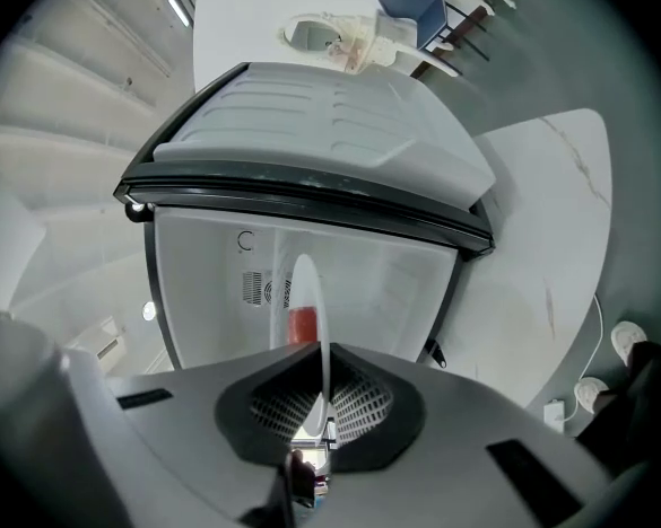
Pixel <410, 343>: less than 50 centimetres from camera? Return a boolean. True
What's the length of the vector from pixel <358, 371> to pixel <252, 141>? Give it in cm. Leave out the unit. 19.9
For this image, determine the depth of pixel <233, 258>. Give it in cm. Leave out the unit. 37.8
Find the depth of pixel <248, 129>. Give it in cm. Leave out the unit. 14.0
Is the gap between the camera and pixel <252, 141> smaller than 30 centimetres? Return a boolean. True
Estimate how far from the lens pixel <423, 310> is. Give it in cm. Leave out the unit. 28.4
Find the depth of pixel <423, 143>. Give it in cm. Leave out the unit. 12.0
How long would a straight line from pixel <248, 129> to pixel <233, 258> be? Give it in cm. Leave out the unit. 30.9
